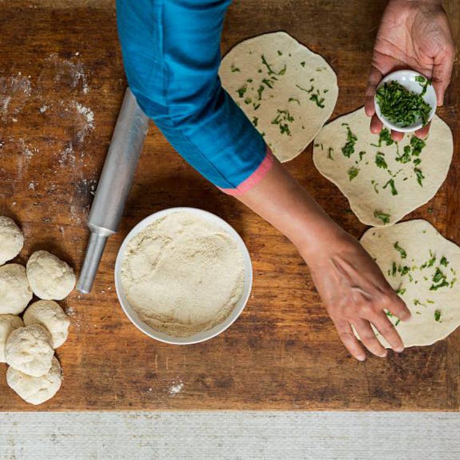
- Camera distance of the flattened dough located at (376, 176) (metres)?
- Maybe 1.129 metres.
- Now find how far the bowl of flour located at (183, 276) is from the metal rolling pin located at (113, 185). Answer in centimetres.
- Estimated: 15.2 centimetres.
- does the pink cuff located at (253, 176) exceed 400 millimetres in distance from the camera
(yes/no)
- yes
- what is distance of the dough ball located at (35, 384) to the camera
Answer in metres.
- Estimated at 1.079 metres.
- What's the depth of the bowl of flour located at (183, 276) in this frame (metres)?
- The depth is 1.091 metres.
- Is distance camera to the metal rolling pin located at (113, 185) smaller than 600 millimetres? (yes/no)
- no
